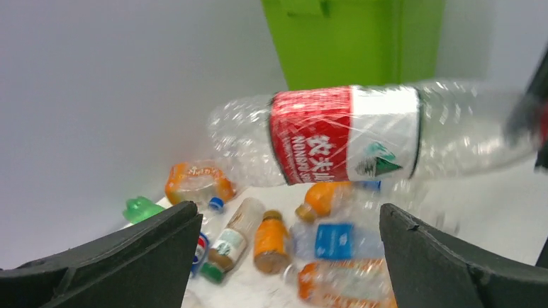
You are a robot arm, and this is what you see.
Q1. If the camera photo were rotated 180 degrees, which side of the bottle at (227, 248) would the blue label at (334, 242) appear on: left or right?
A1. left

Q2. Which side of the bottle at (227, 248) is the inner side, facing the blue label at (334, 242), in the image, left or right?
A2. right

